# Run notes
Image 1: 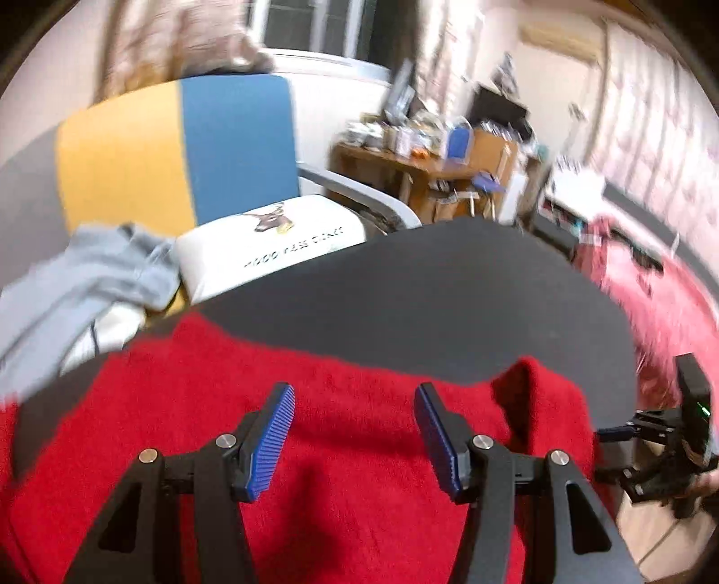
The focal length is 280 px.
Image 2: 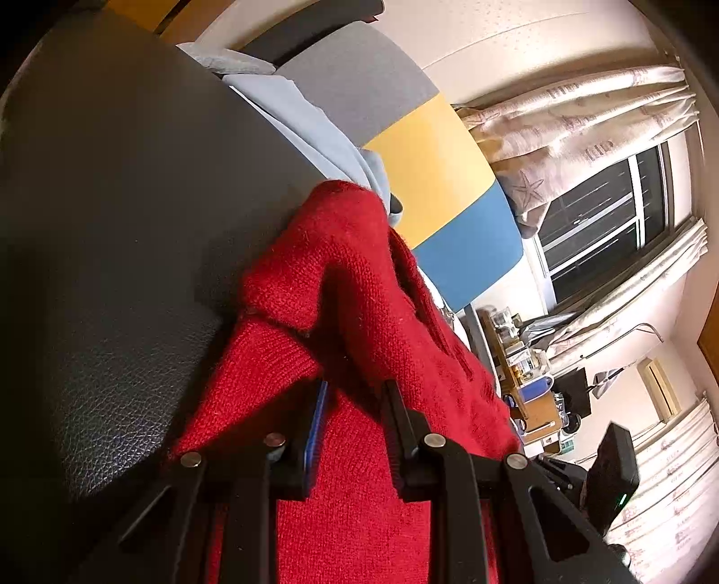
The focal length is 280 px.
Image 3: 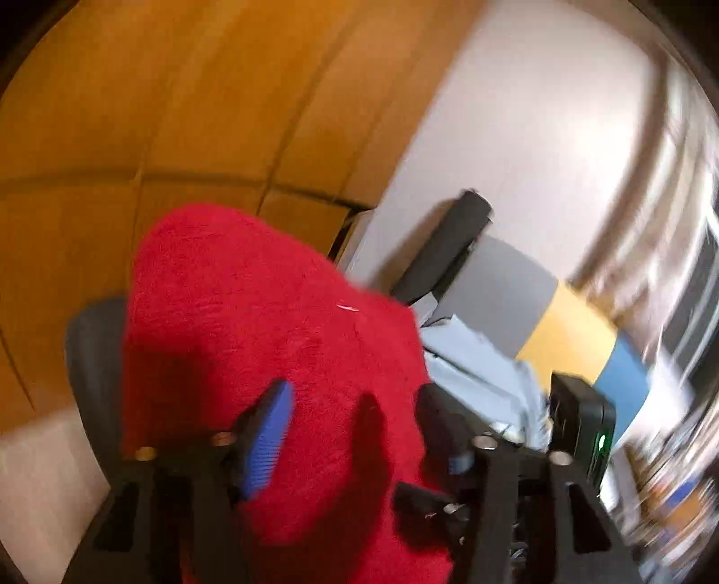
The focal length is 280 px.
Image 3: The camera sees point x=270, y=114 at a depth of 517 mm.
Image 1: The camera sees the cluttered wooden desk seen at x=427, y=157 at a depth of 1159 mm.
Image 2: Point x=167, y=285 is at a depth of 96 mm.
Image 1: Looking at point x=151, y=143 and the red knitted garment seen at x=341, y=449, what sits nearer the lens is the red knitted garment seen at x=341, y=449.
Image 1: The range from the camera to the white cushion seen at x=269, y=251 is 585 mm.
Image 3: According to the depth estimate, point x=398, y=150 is 1105 mm from the camera.
